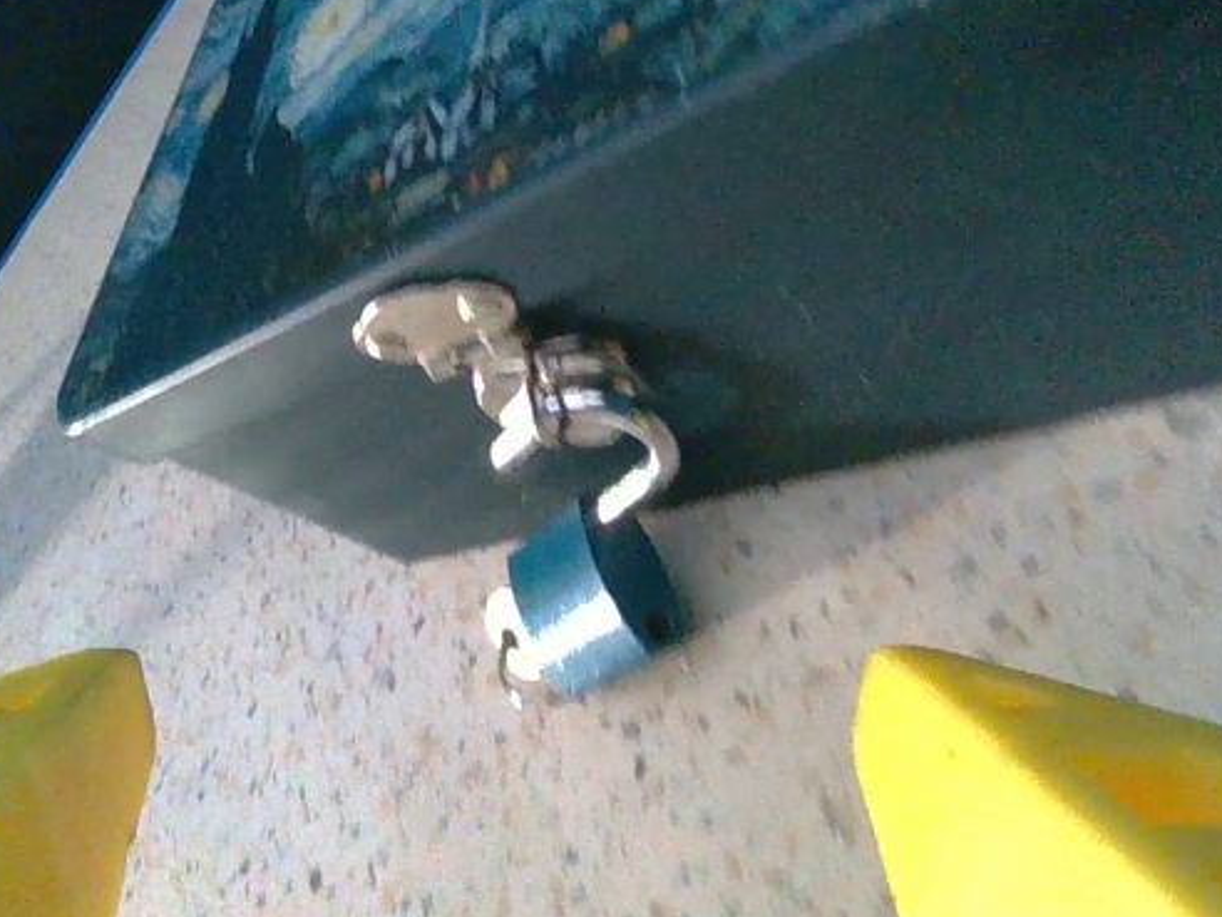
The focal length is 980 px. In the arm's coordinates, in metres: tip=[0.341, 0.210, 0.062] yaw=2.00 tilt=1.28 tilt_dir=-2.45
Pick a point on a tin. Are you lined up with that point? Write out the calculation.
Tin: at (858, 202)
Going straight down, the gripper lands at: (780, 812)
Offset right in the picture ≈ 0.047 m
Offset up in the picture ≈ 0.033 m
Picture right, in the arm's axes = (cos(yaw), sin(yaw)) = (cos(2.00), sin(2.00)) = (-0.416, 0.909)
Picture up, in the arm's axes = (-sin(yaw), cos(yaw)) = (-0.909, -0.416)
Move = offset right * picture right + offset up * picture up = 0.047 * (-0.416, 0.909) + 0.033 * (-0.909, -0.416) = (-0.050, 0.029) m
Target = tip + move = (0.341, 0.210) + (-0.050, 0.029) = (0.291, 0.239) m
Length of the move = sqrt((-0.050)^2 + 0.029^2) = 0.058 m
Lined up (within 0.02 m)? 0.058 >= 0.02, so no
